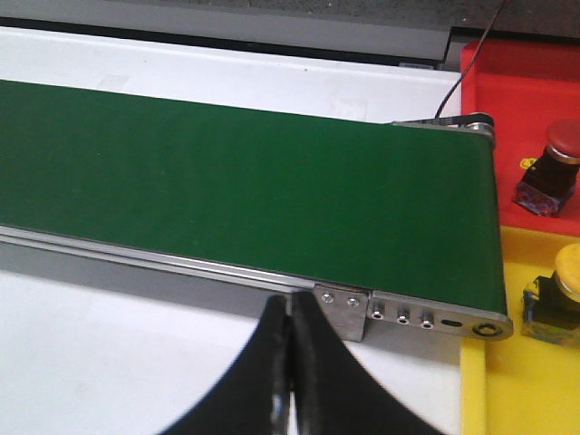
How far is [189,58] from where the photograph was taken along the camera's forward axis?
54.8 centimetres

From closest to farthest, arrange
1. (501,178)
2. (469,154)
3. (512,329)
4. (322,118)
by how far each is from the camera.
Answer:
(512,329), (469,154), (322,118), (501,178)

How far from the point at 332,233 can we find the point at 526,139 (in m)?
0.258

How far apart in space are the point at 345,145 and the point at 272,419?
29.1cm

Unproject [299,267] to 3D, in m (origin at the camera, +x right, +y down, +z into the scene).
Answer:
(0.008, 0.038, 0.276)

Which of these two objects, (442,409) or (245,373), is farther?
(442,409)

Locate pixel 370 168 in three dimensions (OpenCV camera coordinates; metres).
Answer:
(0.061, -0.028, 0.325)

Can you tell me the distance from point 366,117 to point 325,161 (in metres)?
0.158

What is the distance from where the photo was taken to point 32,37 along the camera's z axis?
23.49 inches

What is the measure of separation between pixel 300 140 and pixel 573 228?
0.693 feet

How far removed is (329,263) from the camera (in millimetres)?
277

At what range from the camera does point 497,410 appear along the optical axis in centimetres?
28.3

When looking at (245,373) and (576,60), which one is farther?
(576,60)

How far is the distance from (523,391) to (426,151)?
173 mm

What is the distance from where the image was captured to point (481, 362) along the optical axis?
275mm

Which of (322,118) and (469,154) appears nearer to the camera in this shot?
(469,154)

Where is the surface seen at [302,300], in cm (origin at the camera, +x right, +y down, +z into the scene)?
(0.4, 2.2, 10.8)

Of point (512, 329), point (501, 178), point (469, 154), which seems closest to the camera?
point (512, 329)

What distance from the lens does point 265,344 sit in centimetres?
8.7

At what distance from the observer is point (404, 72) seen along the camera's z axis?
509 mm

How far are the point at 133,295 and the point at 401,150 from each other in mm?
233

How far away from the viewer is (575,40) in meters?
0.449

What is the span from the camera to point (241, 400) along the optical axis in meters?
0.069
